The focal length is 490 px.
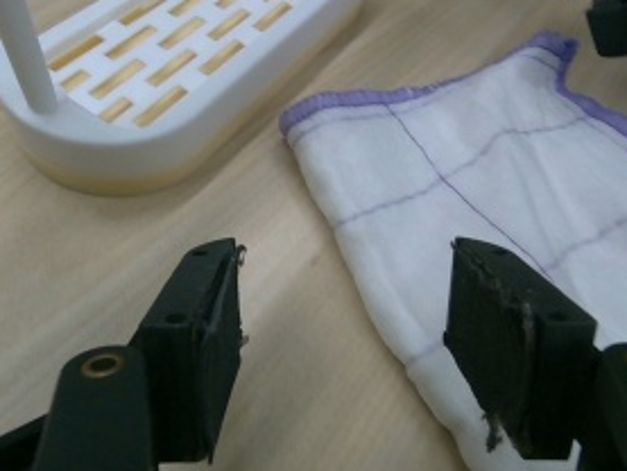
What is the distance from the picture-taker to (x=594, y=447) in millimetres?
65

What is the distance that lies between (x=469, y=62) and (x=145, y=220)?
6.06 inches

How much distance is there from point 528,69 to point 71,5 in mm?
177

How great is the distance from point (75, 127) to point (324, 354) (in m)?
0.091

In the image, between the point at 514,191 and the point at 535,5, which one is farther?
the point at 535,5

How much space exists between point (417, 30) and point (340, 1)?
47 mm

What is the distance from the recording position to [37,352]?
0.403 feet

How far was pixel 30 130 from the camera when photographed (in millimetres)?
130

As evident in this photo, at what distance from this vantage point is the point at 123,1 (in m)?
0.173

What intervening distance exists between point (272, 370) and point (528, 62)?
150 mm

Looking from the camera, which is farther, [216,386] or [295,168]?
[295,168]

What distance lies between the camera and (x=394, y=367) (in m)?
0.139

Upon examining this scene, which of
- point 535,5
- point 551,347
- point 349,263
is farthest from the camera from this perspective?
point 535,5

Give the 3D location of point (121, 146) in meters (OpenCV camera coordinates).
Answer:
(-0.052, -0.024, 0.131)

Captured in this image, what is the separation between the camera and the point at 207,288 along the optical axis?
0.081m

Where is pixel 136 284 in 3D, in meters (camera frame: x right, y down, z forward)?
(-0.050, 0.014, 0.137)

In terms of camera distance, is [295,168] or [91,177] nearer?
[91,177]

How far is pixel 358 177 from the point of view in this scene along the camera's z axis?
158 millimetres

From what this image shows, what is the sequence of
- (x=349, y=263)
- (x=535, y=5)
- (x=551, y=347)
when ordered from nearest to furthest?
(x=551, y=347), (x=349, y=263), (x=535, y=5)

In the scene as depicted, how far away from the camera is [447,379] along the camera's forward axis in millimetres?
134

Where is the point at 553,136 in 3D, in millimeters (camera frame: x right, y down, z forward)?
(87, -36, 179)

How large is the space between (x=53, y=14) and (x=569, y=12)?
240 mm

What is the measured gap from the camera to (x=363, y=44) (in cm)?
20.8
